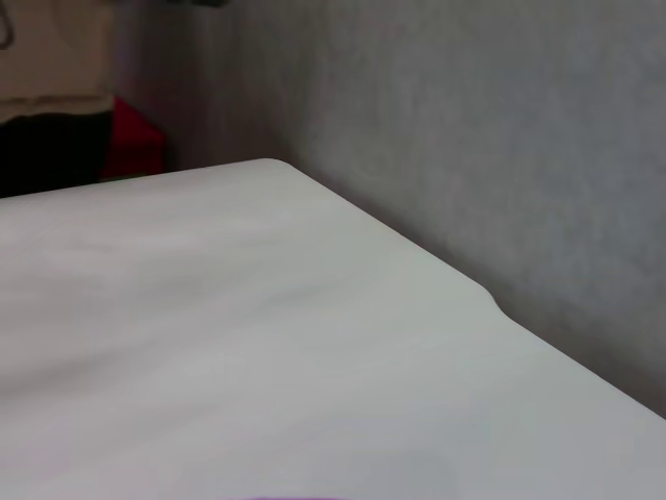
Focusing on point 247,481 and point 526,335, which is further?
point 526,335

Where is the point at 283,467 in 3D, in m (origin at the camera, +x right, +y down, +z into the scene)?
(-0.038, 0.147, 0.433)

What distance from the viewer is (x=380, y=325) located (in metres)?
0.595

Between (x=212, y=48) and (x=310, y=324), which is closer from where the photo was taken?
(x=310, y=324)

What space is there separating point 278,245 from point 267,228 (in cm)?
3.9

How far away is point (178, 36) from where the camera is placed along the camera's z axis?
1.144 m

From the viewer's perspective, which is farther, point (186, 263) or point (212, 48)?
point (212, 48)

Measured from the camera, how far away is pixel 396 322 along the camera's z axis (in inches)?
23.74

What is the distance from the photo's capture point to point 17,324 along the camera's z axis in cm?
51.4

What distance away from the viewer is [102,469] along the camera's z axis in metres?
0.408

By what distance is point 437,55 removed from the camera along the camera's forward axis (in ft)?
2.282

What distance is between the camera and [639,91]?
538 millimetres

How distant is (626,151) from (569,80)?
84mm

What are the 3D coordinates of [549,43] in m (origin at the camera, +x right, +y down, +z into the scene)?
(0.196, -0.194, 0.591)

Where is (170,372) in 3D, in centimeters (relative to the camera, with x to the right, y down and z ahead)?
(-13.2, 9.4, 49.4)

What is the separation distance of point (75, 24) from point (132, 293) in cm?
40.2

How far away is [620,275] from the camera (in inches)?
23.11

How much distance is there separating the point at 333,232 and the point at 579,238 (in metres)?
0.272

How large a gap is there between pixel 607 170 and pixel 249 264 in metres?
0.355

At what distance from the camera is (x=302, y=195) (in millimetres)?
819

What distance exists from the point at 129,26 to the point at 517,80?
3.100ft

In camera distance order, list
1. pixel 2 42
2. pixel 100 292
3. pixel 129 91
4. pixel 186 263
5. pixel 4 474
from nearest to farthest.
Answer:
pixel 4 474, pixel 100 292, pixel 186 263, pixel 2 42, pixel 129 91

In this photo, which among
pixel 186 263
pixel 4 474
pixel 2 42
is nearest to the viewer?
pixel 4 474
